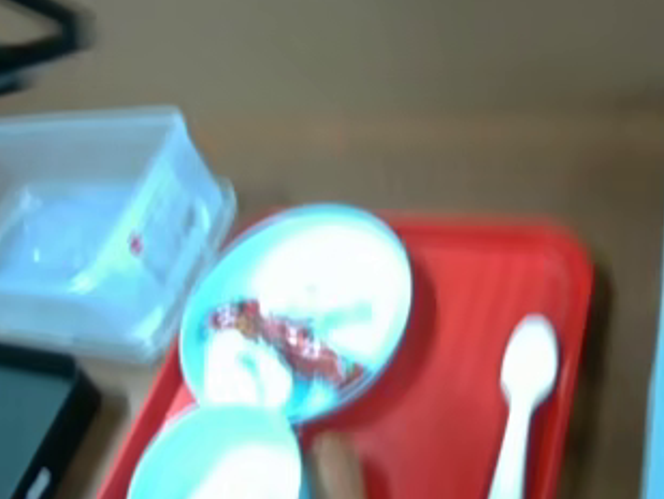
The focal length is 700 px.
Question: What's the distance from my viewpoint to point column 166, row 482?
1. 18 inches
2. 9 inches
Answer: 1

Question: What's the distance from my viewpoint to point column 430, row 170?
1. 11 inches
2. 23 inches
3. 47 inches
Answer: 2

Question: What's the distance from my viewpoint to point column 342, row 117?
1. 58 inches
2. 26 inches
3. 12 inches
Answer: 2

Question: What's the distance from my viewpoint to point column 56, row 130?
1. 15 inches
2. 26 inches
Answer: 2

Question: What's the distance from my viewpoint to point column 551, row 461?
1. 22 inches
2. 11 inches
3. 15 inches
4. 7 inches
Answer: 3

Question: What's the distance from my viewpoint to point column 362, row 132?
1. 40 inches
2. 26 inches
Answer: 2

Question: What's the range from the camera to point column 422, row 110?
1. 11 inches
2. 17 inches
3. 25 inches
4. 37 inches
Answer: 3

